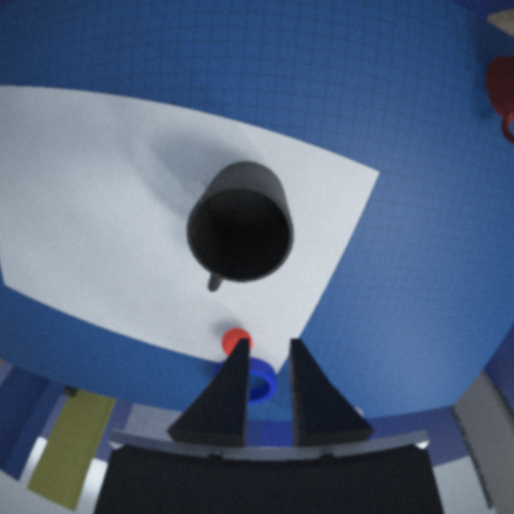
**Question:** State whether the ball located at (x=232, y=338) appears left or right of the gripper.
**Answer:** left

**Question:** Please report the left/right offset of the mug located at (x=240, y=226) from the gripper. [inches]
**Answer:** left by 1.0

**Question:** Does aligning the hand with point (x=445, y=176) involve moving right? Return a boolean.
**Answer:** true

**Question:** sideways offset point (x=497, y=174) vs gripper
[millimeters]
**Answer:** right by 281

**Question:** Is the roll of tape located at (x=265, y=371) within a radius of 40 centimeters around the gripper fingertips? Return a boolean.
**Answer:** true

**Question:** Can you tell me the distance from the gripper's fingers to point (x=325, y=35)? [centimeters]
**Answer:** 25.5

